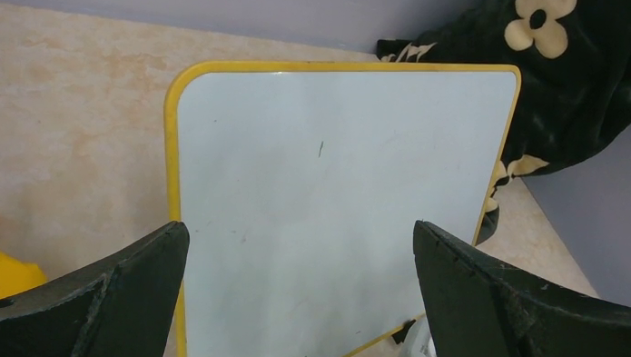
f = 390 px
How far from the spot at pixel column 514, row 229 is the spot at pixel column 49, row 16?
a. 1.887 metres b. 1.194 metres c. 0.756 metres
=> c.
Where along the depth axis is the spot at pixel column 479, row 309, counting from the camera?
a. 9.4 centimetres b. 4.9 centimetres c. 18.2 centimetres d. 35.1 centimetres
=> a.
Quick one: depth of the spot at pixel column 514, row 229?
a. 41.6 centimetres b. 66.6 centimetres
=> b.
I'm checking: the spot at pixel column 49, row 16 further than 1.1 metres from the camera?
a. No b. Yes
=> a.
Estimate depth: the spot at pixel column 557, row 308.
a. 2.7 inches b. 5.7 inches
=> a.
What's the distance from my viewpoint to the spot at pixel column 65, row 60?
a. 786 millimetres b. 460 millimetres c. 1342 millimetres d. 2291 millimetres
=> b.
